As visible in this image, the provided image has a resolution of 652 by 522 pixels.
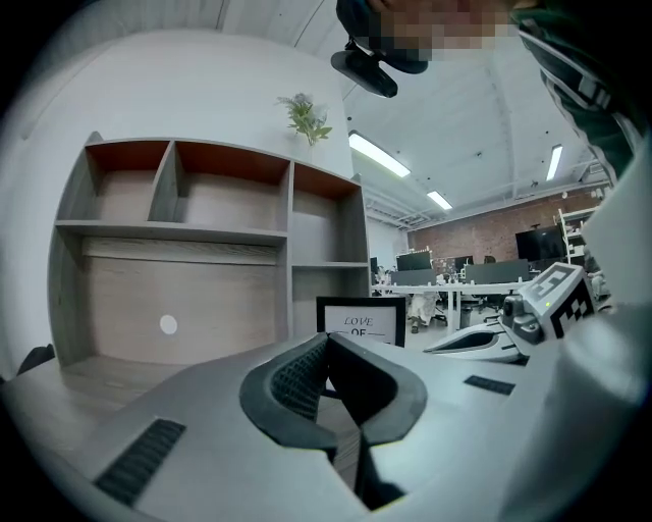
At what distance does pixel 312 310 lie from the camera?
515 millimetres

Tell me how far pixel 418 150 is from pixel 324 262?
294.2cm

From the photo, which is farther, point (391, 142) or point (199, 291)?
point (391, 142)

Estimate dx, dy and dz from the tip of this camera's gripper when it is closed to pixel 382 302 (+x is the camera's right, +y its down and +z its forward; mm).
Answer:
(84, 18, 134)

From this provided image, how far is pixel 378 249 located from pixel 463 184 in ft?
9.608

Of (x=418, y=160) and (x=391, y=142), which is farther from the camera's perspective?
(x=418, y=160)

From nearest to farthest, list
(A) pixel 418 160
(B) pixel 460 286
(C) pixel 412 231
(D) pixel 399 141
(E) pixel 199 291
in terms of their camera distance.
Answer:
(E) pixel 199 291 → (B) pixel 460 286 → (D) pixel 399 141 → (A) pixel 418 160 → (C) pixel 412 231

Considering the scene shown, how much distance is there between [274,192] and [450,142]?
3.023 m

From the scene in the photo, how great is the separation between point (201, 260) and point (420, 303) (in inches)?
114.39

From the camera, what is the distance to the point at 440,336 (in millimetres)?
1926

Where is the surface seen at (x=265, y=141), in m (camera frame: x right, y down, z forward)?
(-0.236, -0.454, 0.480)

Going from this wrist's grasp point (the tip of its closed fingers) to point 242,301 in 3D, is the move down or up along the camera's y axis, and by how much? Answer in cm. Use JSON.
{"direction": "down", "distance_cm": 6.6}

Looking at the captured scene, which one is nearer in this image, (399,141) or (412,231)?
(399,141)

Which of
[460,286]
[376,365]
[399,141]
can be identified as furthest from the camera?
[399,141]

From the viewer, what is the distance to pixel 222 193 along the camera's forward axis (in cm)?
39.8

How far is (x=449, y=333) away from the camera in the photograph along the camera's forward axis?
5.727ft

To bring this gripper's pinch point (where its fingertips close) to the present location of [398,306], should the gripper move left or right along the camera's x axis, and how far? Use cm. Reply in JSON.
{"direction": "right", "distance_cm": 10.9}

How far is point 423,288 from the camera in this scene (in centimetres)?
214.8

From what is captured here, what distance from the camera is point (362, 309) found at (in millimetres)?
256

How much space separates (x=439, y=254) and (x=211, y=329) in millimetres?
5725

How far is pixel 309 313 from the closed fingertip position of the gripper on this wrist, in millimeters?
424

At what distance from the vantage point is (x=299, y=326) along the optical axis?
0.482 meters

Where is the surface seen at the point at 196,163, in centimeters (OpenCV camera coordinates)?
(-37.2, -27.3, 31.6)

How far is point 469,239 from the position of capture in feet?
12.060

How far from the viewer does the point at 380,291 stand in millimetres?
3043

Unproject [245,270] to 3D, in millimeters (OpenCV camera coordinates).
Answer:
(-239, 32, 416)

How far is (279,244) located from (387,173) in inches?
124.86
